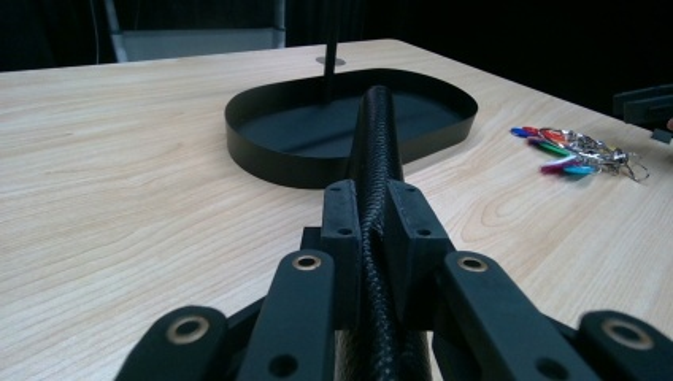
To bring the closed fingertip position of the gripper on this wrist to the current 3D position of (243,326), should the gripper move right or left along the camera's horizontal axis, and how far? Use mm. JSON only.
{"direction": "left", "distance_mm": 27}

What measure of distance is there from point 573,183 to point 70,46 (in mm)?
1812

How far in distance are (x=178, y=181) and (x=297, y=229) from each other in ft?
0.339

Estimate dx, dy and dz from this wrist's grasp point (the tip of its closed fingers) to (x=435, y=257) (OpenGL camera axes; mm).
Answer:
(12, -7, 37)

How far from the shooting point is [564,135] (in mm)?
403

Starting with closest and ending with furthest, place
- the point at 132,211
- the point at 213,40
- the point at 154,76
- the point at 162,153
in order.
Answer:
the point at 132,211 → the point at 162,153 → the point at 154,76 → the point at 213,40

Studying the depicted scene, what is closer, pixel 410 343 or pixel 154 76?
pixel 410 343

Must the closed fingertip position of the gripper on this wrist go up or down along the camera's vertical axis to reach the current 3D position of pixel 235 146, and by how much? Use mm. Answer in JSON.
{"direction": "up", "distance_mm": 44}

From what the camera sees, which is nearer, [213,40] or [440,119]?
[440,119]

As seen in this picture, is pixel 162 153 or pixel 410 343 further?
pixel 162 153

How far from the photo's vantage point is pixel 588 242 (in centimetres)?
26.7

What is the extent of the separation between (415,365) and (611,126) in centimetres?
56.5

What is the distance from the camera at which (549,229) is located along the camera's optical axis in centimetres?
27.4

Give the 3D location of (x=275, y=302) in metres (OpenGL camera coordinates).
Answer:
(-0.011, -0.019, -0.060)

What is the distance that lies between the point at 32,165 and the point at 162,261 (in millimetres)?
150

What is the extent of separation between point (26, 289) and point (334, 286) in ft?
0.650

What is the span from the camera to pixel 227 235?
22.6cm

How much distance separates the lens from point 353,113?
1.343 feet

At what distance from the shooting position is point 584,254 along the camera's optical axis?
10.02 inches

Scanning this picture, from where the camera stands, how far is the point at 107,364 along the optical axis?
0.153m

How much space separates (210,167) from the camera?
285 mm

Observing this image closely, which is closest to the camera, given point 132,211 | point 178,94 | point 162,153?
point 132,211

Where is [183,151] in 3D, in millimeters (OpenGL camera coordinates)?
(-133, 34, -299)

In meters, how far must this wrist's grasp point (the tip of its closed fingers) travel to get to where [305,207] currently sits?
0.151

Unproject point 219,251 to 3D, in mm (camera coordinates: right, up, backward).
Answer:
(-73, -38, -214)

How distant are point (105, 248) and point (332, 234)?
18.8cm

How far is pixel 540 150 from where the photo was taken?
391 millimetres
